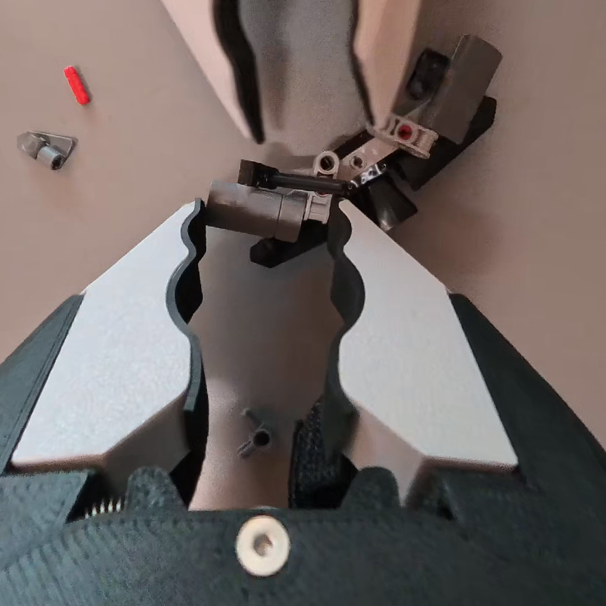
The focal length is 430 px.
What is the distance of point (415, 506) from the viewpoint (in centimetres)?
7.2

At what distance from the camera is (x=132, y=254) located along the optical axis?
101 mm

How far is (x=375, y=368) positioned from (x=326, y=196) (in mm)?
74

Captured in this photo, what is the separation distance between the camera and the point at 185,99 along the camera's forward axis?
0.520 feet

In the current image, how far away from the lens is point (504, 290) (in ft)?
0.55

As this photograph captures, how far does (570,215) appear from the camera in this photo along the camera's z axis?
16.7 cm

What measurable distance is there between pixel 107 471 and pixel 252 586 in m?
0.03

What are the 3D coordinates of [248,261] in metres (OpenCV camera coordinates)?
(-0.022, -0.017, 0.164)

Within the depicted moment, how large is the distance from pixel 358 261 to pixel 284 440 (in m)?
0.09

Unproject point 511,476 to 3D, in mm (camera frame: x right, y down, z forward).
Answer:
(29, 23, 67)

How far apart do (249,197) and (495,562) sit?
109 mm

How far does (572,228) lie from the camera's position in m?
0.17

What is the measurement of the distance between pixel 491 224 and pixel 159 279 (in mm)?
128

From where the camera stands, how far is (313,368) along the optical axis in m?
0.17

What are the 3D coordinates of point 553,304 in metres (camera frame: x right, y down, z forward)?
(0.092, -0.002, 0.169)

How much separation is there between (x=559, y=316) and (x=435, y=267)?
0.05 m

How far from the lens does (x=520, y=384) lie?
7.9 cm

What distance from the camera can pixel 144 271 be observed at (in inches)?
3.79
